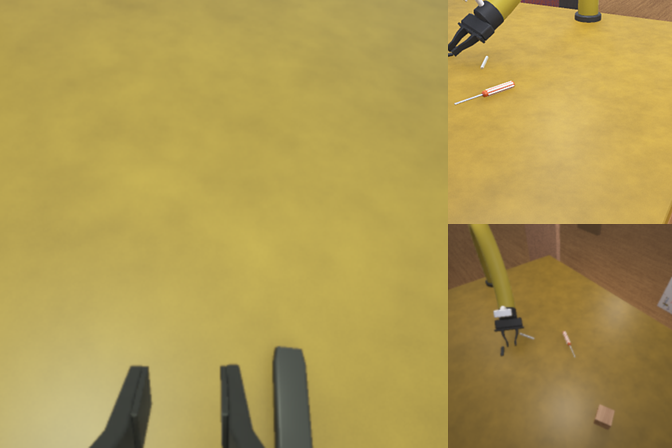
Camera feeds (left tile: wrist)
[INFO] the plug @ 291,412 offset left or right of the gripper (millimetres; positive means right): 39
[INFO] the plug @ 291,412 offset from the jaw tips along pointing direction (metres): 0.008
